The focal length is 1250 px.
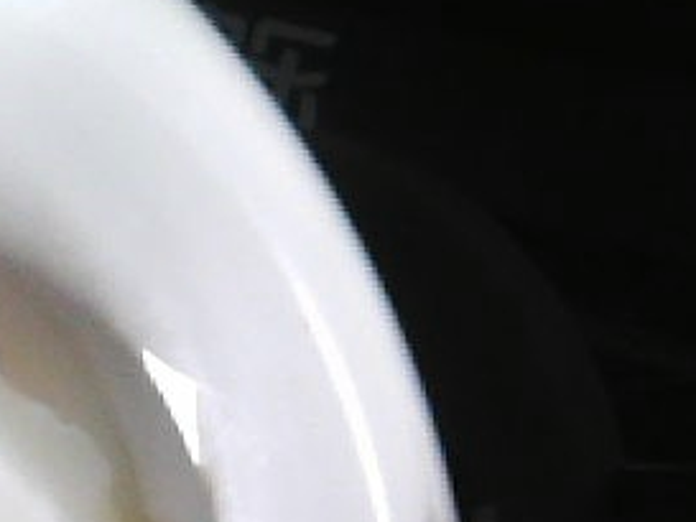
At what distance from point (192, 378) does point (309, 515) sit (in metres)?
0.020

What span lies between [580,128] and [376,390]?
0.233ft

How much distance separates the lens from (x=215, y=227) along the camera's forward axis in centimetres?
12.9

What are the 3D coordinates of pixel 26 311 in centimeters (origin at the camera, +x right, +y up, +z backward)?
(-3.4, -0.6, -13.8)

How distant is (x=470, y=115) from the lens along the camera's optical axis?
0.599 ft

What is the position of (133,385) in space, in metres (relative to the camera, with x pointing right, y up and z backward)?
(-0.023, -0.013, -0.136)

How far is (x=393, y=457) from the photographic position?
12.0cm

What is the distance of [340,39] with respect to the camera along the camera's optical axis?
190 millimetres

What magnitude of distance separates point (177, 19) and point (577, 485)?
0.086m

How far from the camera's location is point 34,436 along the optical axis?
0.132 metres

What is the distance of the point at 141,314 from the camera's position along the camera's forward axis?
135 millimetres

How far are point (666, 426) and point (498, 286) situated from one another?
0.100 ft

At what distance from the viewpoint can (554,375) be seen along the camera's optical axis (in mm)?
174

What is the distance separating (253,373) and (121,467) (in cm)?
1.8

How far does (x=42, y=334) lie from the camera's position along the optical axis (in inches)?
5.41

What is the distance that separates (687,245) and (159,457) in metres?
0.080

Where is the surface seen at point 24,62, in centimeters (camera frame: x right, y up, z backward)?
(-3.3, 2.0, -13.3)

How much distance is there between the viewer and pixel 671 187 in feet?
0.567
